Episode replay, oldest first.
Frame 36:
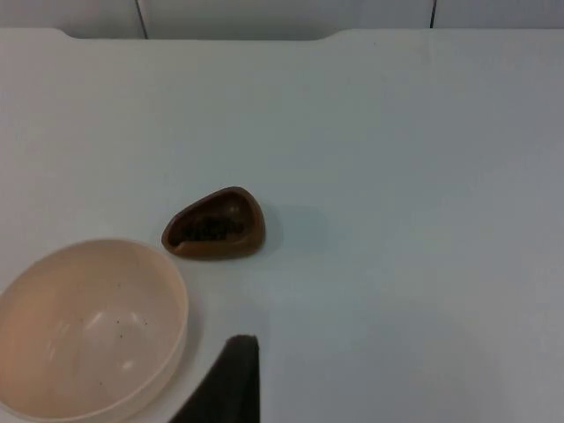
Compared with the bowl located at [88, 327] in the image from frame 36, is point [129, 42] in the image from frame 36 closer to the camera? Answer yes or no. No.
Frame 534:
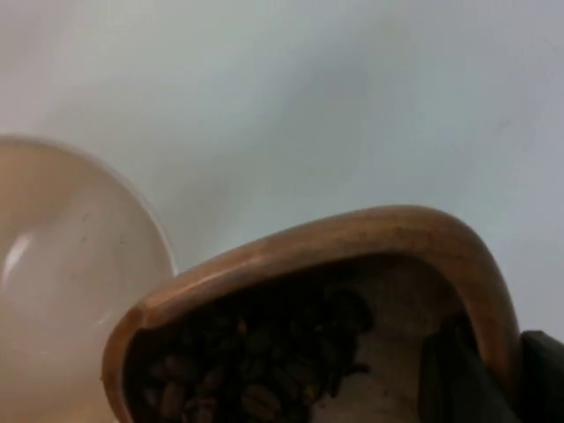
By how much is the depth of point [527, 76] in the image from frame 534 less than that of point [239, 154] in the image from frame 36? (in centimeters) 17.7 cm.
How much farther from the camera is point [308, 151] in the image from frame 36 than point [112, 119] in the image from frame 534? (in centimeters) 19.3 cm.
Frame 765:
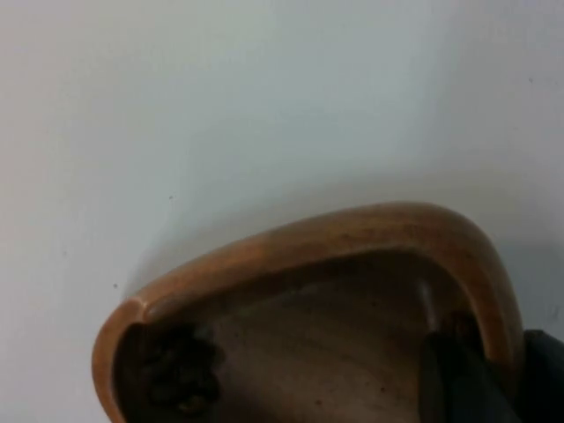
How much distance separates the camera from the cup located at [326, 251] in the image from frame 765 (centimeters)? 11.1 cm.
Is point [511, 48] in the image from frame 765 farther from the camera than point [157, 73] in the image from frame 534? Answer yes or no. No.
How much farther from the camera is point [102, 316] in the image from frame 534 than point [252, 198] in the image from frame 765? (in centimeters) 21.3 cm.
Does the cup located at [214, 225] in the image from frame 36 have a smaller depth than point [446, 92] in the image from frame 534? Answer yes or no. No.
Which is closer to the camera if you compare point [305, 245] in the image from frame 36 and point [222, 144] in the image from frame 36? Point [305, 245] in the image from frame 36.
